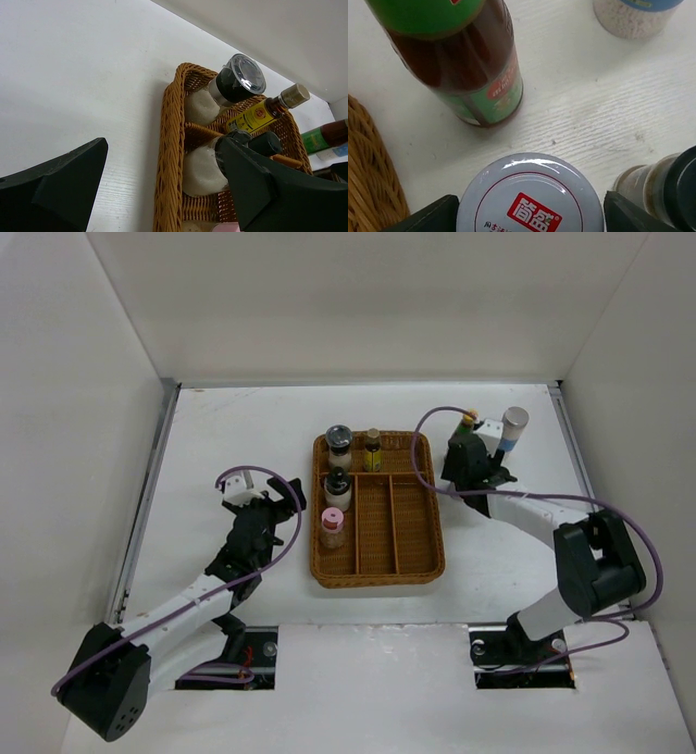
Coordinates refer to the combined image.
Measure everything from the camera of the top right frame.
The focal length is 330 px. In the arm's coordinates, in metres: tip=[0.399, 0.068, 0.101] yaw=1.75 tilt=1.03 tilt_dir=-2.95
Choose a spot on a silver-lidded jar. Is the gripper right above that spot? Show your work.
Silver-lidded jar: at (529, 226)
Where the gripper would land: (531, 200)
Gap right in the picture ≈ 0.000 m
Gap up in the picture ≈ -0.010 m
Picture right, in the arm's axes = (cos(yaw), sin(yaw)) = (cos(1.75), sin(1.75)) = (-0.178, 0.984)
Picture up, in the arm's axes = (-sin(yaw), cos(yaw)) = (-0.984, -0.178)
Move = gap right · picture right + gap up · picture up = 0.000 · (-0.178, 0.984) + (-0.010) · (-0.984, -0.178) = (0.010, 0.002) m
Goal = tip + move = (0.399, 0.068) + (0.010, 0.002) = (0.409, 0.070) m
Distance to move = √(0.010² + 0.002²) = 0.010 m
Lined up (within 0.02 m)? 0.010 < 0.02, so yes
